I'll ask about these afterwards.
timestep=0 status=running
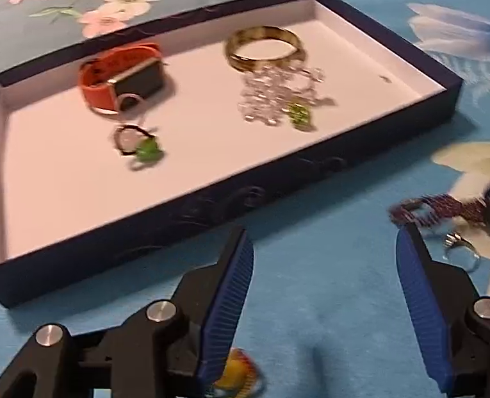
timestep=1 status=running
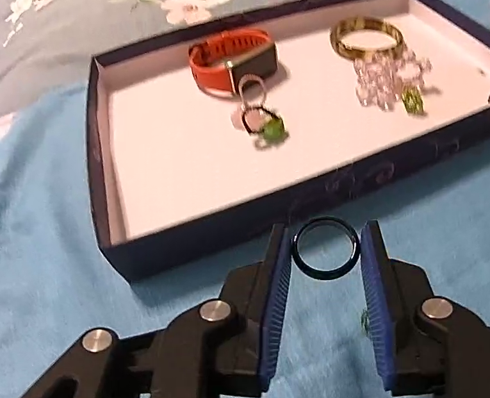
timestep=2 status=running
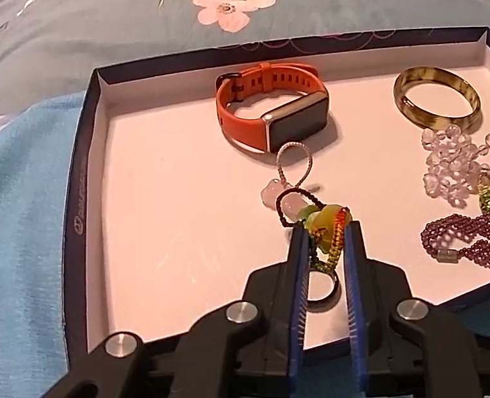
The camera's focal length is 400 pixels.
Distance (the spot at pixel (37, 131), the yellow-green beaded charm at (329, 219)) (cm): 20.5
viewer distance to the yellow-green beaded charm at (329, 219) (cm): 13.0
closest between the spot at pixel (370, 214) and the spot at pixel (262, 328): spot at pixel (262, 328)
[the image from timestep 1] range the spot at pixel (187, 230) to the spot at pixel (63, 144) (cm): 14.9
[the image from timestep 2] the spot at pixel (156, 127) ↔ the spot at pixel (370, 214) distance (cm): 13.5
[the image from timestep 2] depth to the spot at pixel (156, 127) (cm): 23.5
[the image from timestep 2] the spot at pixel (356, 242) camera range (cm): 10.9
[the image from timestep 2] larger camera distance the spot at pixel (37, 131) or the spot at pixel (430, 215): spot at pixel (37, 131)
